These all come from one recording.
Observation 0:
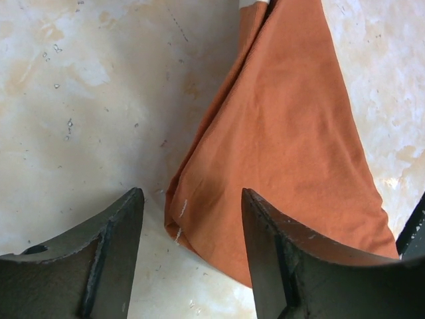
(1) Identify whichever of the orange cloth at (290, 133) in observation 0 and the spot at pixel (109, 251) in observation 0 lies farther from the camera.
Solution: orange cloth at (290, 133) in observation 0
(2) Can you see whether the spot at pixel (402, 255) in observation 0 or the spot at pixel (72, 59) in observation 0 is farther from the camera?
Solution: spot at pixel (402, 255) in observation 0
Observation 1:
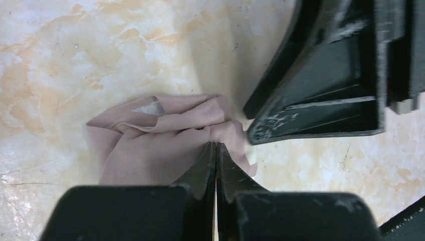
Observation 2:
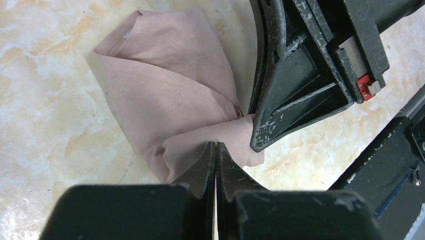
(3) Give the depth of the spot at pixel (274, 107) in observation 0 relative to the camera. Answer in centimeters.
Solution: 19.2
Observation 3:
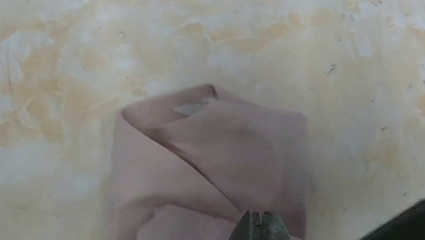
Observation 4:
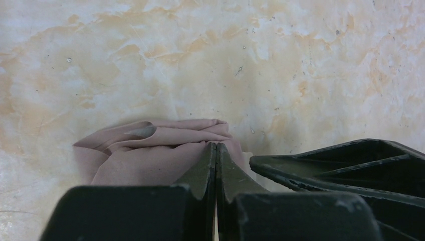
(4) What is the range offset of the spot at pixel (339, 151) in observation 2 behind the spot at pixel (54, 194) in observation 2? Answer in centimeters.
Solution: 10.9
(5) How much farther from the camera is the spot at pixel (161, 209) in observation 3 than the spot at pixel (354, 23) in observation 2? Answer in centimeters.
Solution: 10.9
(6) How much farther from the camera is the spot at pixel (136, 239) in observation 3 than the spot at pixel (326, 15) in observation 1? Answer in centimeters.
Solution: 11.0
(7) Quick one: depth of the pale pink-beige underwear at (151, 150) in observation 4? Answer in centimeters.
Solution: 14.2
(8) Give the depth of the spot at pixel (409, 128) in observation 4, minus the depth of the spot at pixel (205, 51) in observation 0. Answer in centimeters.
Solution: 11.4
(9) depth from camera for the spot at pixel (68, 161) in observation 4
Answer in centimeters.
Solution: 13.0
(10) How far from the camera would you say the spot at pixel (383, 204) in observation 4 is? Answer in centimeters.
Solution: 8.6
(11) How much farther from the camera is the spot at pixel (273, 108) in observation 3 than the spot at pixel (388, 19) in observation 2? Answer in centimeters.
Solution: 13.1
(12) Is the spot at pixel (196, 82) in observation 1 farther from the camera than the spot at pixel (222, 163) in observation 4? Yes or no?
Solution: yes
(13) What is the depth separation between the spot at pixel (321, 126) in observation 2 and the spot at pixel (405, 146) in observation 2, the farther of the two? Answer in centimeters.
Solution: 5.5
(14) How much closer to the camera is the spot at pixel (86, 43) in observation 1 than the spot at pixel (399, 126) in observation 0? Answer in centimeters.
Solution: 11.9
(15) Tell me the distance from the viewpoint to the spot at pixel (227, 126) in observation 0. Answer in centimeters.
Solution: 17.0
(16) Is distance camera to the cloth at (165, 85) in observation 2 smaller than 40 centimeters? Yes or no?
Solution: yes
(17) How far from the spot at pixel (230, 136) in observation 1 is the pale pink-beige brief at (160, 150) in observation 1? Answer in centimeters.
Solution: 5.0
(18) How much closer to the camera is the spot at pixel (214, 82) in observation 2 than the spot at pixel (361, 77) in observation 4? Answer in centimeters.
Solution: 6.9
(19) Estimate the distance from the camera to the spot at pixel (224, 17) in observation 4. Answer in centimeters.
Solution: 17.9
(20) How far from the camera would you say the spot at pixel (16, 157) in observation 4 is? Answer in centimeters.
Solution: 12.0
